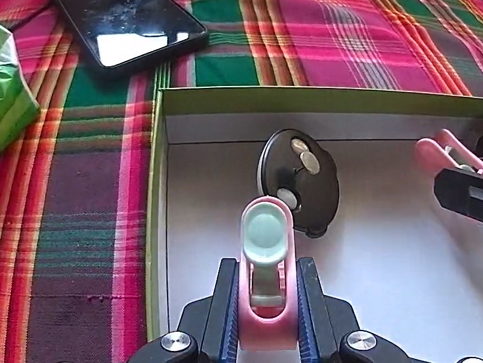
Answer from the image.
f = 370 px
Which way should the camera turn, left or right, for the box near (x=421, y=272) to leave the frame before whatever is at the centre of the current view does? -> left
If the robot grabbed at the view's centre and missed the box near (x=421, y=272), which way should the next attempt move, left or right? -> right
